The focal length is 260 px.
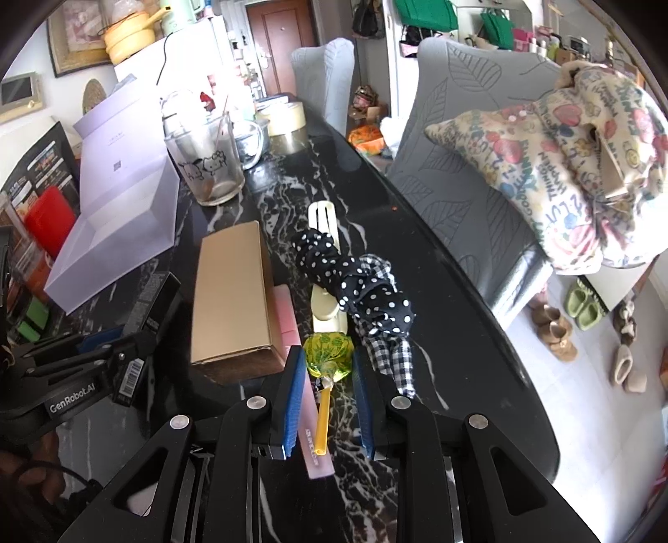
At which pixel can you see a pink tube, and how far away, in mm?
(289, 318), 170 mm

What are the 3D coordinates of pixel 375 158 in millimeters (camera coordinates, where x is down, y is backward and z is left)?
(-974, -1775, -365)

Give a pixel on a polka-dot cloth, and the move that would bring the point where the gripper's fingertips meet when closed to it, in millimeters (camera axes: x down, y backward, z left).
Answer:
[355,283], offset (-37, -10, -14)

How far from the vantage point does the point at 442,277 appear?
0.623 ft

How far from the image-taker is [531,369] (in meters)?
0.742

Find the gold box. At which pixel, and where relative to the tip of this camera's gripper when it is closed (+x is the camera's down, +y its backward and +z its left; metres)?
[229,293], offset (-0.032, -0.008, 0.056)

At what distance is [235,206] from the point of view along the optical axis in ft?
0.958

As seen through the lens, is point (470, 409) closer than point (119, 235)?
Yes

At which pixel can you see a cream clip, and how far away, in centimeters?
(323,216), 19.4 centimeters

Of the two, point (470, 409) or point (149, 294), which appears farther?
point (149, 294)

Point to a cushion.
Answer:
(564, 167)

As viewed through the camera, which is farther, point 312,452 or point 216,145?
point 216,145

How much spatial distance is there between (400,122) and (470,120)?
5.728ft

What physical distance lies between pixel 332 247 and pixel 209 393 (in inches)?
5.14

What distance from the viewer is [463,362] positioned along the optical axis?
14.7 cm

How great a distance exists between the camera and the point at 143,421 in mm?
141

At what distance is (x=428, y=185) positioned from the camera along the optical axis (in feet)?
1.339

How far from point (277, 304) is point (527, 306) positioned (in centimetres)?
119.0

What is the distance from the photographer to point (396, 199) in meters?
0.259

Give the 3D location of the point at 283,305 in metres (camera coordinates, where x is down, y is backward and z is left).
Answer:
(0.014, -0.177, 0.031)

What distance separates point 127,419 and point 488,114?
1.603 ft

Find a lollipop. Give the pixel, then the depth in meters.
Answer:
[327,354], 0.114 meters

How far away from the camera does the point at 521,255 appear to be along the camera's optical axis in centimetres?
25.2
